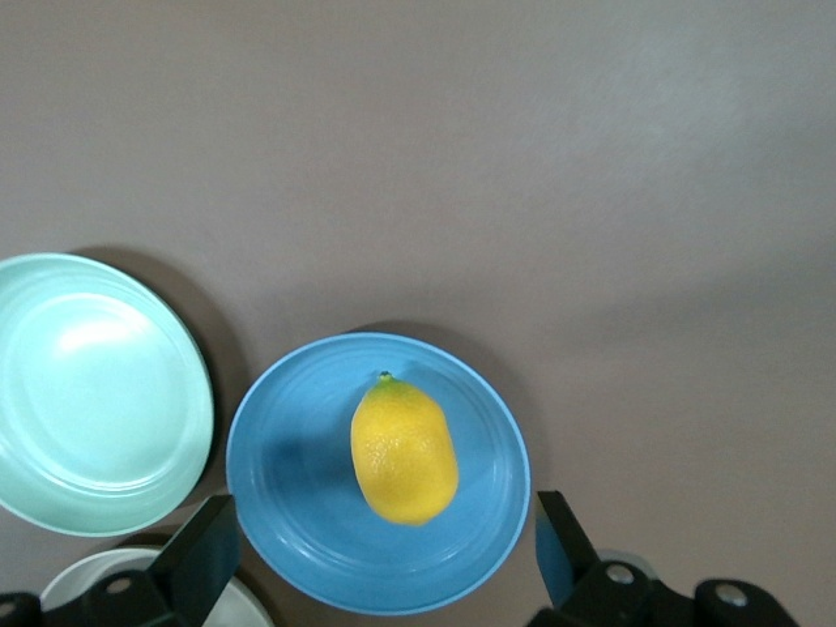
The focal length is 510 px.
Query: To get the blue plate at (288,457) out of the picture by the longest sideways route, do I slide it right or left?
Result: right
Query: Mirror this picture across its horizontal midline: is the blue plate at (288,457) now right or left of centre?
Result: left
